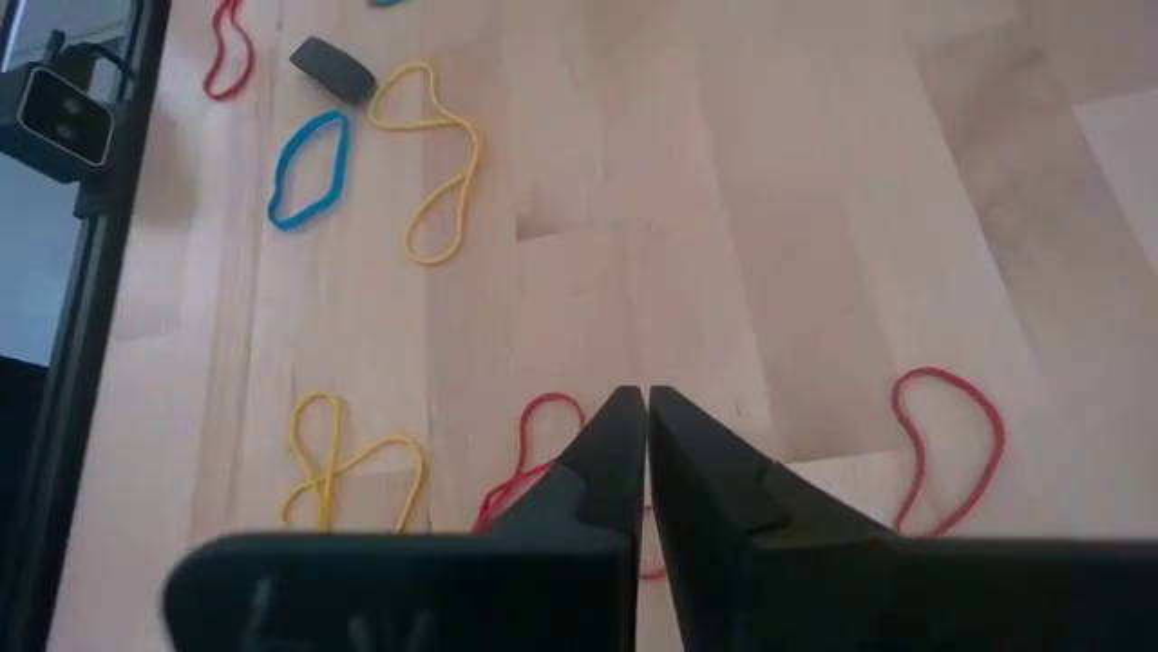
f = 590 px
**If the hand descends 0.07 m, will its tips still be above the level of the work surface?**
Yes.

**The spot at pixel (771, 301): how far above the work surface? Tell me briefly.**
Its height is 0.000 m.

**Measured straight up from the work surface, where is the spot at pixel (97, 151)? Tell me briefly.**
It's 0.018 m up.

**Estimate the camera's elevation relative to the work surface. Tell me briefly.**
It's 0.230 m up.

